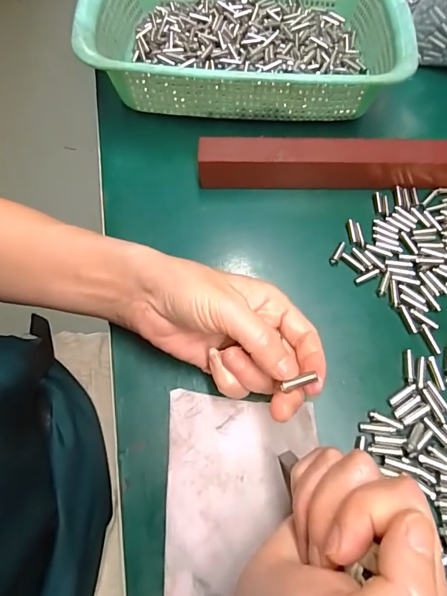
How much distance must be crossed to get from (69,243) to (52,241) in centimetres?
1.3

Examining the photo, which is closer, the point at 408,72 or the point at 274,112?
the point at 408,72

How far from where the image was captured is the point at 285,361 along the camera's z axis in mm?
221

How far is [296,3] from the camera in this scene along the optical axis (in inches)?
14.98

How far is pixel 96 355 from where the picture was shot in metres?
0.462

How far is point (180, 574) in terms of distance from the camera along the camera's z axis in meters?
0.241

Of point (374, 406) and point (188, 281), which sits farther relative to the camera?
point (374, 406)

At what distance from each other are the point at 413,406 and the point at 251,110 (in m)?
0.268

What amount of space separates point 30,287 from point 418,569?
9.86 inches

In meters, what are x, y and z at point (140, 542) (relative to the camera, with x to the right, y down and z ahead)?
(-0.041, 0.123, 0.250)

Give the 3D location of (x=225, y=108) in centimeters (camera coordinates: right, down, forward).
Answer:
(0.2, -17.7, 32.9)

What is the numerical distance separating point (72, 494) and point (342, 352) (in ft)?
0.786

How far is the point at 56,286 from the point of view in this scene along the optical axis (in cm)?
26.9

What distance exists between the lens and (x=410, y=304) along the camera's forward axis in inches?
11.04

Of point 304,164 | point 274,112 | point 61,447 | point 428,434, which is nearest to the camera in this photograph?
point 428,434

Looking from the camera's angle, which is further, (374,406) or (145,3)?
(145,3)

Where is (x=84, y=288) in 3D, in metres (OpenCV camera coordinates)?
(-0.086, -0.011, 0.263)

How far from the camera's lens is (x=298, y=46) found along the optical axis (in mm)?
349

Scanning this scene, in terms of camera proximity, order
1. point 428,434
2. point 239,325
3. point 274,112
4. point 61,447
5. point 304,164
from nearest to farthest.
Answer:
point 239,325 → point 428,434 → point 304,164 → point 274,112 → point 61,447

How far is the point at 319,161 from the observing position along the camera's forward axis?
29.2 centimetres

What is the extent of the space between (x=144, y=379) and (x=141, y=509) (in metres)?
0.068

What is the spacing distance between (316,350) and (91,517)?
0.828 feet

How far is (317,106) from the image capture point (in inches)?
12.46
